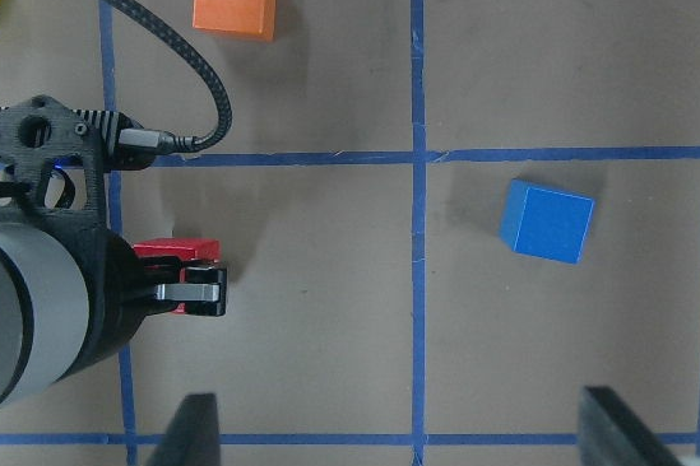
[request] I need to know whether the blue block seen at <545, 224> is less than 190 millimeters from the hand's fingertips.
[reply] no
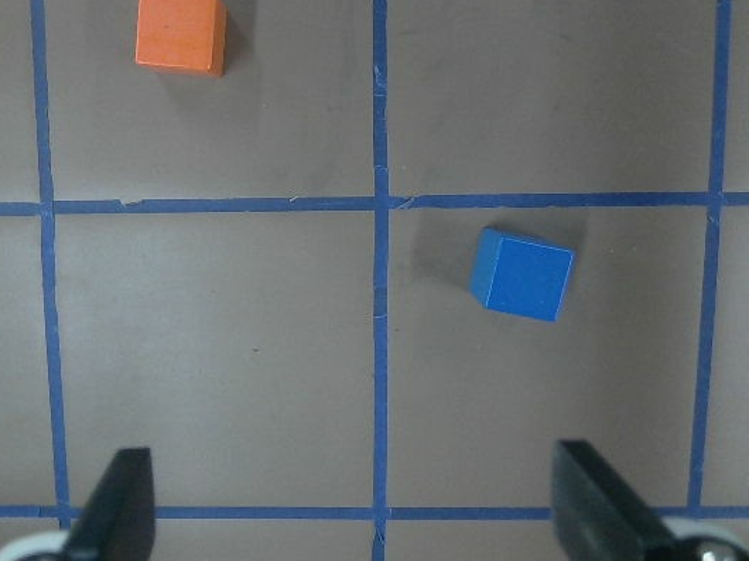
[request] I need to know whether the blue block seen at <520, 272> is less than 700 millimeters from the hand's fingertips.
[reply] yes
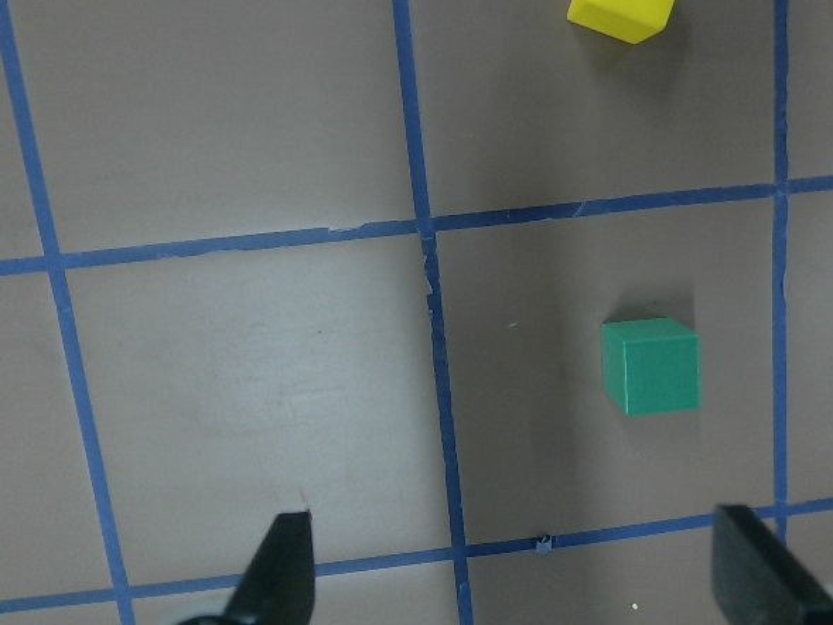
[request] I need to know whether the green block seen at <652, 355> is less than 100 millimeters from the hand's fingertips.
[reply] no
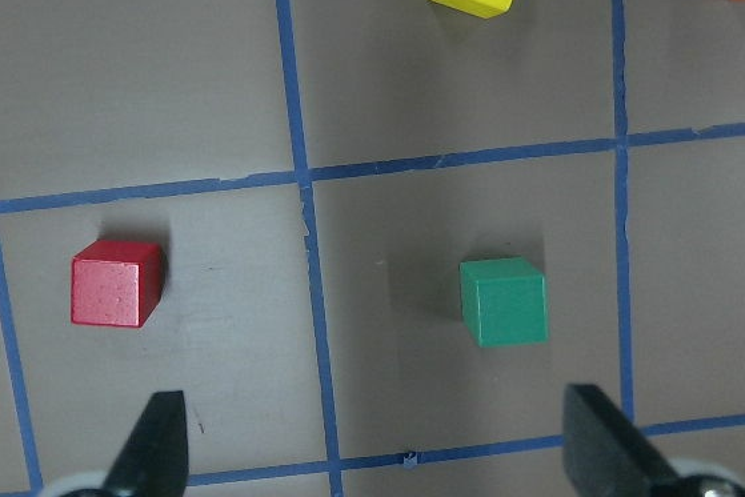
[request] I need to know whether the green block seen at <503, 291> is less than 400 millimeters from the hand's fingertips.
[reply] yes
